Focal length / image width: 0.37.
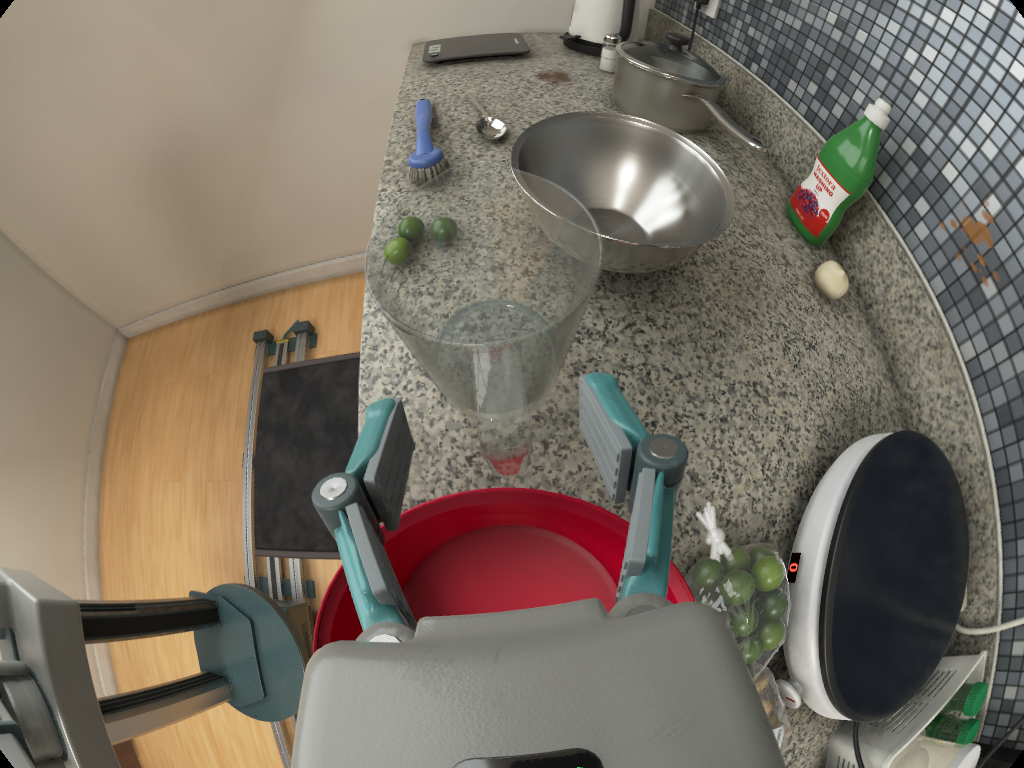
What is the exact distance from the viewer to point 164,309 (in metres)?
1.298

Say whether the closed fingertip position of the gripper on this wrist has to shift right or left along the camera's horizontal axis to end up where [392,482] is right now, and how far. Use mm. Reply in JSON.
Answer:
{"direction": "left", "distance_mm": 31}

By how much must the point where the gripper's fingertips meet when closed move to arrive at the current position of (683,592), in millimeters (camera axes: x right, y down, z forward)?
(92, 88, 21)

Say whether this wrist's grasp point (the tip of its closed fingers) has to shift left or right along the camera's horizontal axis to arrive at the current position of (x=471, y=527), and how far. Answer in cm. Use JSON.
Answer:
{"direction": "left", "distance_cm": 2.1}

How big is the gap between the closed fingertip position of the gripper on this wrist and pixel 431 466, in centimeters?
16.1

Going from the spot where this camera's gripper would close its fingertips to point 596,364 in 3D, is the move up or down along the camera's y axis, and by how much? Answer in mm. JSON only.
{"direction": "up", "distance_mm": 32}

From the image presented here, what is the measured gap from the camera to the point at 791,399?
29.3 cm

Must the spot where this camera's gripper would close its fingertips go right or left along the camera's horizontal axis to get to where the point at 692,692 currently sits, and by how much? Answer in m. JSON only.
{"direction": "right", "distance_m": 0.030}

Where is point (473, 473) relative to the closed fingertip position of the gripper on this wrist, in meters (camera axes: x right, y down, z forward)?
(-0.023, 0.051, 0.141)

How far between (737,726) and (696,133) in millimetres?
668

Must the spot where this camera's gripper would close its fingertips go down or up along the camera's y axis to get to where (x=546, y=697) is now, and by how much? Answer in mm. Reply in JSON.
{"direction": "down", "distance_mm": 26}

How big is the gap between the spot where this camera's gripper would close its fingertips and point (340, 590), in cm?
12.3

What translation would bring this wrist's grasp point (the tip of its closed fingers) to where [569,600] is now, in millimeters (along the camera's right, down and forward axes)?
(47, 138, 102)

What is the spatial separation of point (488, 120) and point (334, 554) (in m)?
0.769

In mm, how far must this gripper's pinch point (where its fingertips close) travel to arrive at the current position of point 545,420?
160

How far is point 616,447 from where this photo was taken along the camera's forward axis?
0.105m

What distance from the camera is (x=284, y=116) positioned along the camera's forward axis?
0.739 meters

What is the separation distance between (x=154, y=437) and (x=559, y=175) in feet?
6.243

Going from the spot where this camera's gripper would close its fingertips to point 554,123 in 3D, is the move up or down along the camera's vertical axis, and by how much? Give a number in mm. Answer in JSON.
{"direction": "up", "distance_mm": 269}

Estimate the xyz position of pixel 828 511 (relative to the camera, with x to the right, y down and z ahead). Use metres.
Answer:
(0.241, 0.097, 0.206)
